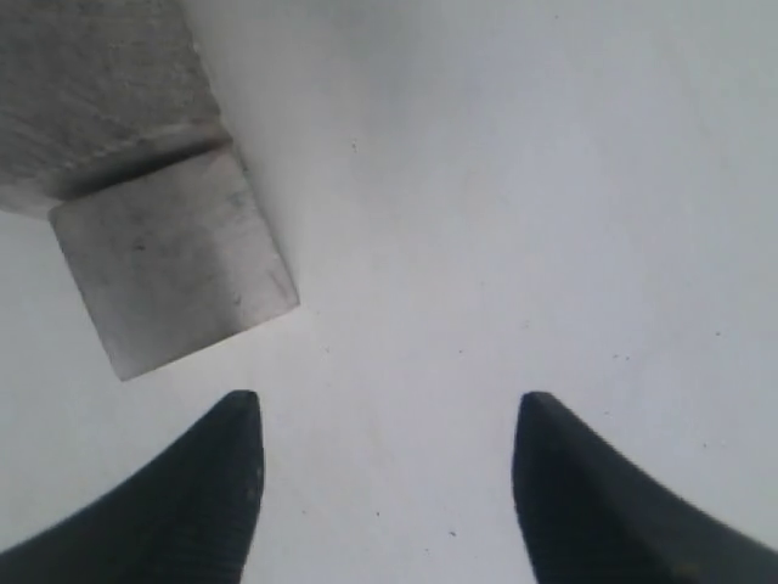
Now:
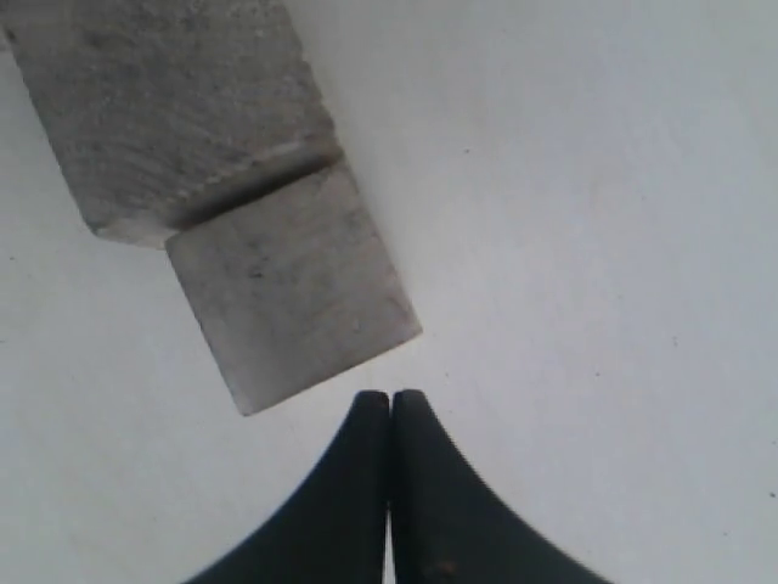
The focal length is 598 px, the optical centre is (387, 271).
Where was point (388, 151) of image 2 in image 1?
[278, 142]
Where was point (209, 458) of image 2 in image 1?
[91, 423]
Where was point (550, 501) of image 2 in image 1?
[409, 461]
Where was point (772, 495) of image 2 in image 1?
hidden
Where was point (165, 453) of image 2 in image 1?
[46, 418]
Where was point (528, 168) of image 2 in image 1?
[403, 167]
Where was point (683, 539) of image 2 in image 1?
hidden
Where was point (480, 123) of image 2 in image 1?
[363, 124]
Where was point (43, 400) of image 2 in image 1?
out of view
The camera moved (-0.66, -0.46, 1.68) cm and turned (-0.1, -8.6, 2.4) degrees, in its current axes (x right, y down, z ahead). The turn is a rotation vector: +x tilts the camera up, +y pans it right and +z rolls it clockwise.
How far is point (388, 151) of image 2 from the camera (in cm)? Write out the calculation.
Match in image 1: (278, 142)
Lens distortion: small
With the camera's turn undone = (278, 142) rotated by (0.1, 8.6, -2.4) degrees = (364, 146)
Shift in x = 364 - 388 = -24 px
Pixels from centre = 364 - 387 = -23 px
Depth = (focal length * move right - pixels from centre * move ahead) / shift = (598 * (-0.66) - (-23) * 1.68) / (-24) = (-394.68 - (-38.64)) / (-24) = -356.04 / (-24) = 14.8 cm
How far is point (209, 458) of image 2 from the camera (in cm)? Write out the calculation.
Match in image 1: (91, 423)
Lens distortion: small
With the camera's turn undone = (91, 423) rotated by (0.1, 8.6, -2.4) degrees = (202, 423)
Shift in y = 423 - 458 = -35 px
Pixels from centre = 423 - 271 = 152 px
Depth = (focal length * move down - pixels from centre * move ahead) / shift = (598 * (-0.46) - 152 * 1.68) / (-35) = (-275.08 - 255.36) / (-35) = -530.44 / (-35) = 15.2 cm
